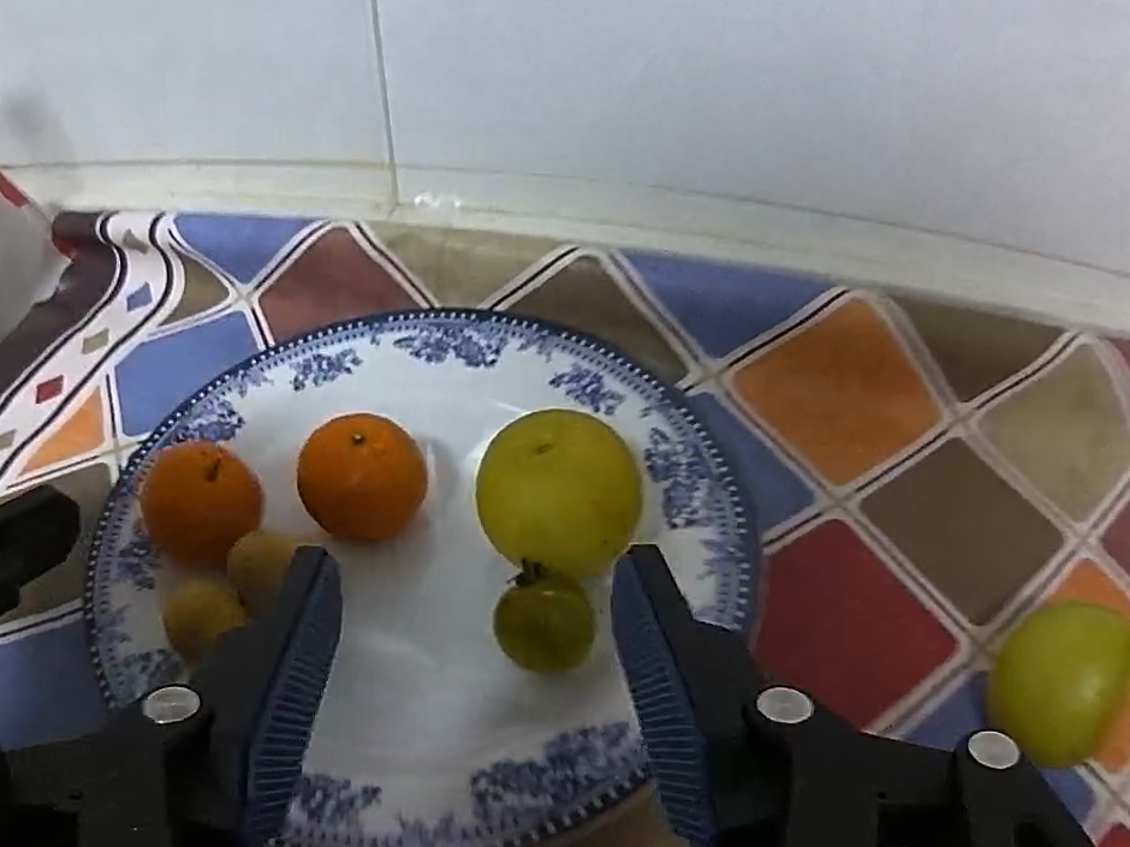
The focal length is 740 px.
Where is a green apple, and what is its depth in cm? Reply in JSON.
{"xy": [555, 494], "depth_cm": 19.7}
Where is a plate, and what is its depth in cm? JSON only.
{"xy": [441, 755], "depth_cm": 17.7}
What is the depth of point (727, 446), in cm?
24.3
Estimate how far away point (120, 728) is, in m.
0.070
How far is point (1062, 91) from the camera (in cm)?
20.5
